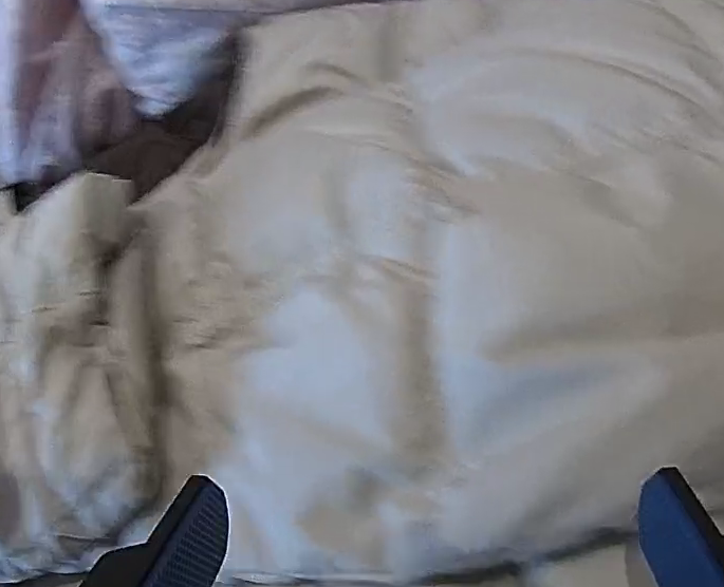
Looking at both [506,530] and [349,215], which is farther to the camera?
[349,215]

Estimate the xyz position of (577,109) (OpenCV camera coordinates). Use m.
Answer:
(0.067, -0.059, 0.193)

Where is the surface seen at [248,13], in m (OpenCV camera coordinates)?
(-0.060, -0.142, 0.307)

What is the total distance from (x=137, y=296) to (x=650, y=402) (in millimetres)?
199

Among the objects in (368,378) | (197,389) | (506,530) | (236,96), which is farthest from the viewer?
(236,96)

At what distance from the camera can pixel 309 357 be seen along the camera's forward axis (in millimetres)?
201

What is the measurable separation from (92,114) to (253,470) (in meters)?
0.269

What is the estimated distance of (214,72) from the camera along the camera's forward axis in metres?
0.331

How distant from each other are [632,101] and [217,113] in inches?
8.38

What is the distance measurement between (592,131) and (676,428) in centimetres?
9.9

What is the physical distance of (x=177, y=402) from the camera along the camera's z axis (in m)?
0.226

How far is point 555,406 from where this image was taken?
14.7 cm

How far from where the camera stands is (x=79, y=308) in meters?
0.237

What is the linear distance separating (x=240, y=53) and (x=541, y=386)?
255mm

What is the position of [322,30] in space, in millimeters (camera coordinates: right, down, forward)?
(-19, -118, 275)

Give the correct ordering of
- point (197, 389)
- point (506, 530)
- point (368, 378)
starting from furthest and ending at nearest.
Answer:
point (197, 389) → point (368, 378) → point (506, 530)

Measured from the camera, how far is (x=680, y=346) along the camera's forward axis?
0.135m

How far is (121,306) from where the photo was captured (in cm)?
24.7

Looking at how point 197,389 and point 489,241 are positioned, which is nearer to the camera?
point 489,241

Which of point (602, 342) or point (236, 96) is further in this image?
point (236, 96)

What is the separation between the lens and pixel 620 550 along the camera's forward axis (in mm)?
148

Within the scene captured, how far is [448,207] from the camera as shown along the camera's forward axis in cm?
20.4

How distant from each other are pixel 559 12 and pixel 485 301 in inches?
4.76
